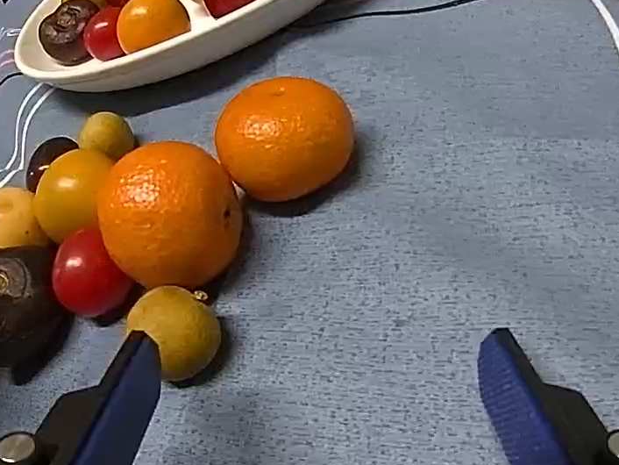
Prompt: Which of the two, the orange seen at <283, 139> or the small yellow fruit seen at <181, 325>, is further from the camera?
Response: The orange.

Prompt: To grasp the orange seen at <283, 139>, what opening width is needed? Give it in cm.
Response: ~4.2 cm.

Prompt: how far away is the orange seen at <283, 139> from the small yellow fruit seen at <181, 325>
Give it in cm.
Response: ~6.1 cm.

